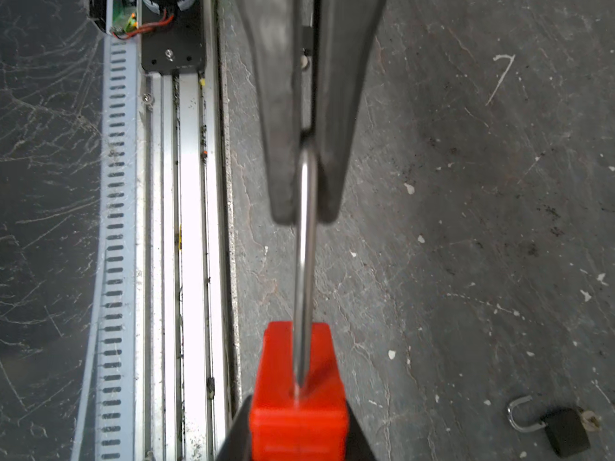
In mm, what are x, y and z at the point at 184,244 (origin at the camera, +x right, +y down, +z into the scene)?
(-130, 14, 324)

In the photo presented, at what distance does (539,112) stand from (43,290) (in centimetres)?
55.8

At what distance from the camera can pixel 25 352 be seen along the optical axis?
0.983 feet

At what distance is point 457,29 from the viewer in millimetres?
374

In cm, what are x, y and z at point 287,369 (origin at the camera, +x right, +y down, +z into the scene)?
(-0.5, 3.2, 7.7)

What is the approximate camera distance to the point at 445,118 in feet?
1.162

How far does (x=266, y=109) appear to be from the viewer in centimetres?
6.3

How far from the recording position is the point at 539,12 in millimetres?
379

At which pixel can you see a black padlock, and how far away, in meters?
[566,431], 0.293 meters

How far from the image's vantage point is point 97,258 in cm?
31.7

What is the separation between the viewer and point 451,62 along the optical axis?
0.367 metres

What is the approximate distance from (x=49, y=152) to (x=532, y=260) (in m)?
0.526

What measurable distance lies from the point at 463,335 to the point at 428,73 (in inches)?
10.63

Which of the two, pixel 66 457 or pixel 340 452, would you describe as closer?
pixel 340 452

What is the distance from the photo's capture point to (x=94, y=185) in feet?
1.084

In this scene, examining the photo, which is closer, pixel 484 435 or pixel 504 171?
pixel 484 435

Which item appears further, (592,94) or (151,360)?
(592,94)

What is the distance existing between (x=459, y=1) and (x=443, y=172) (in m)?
0.203
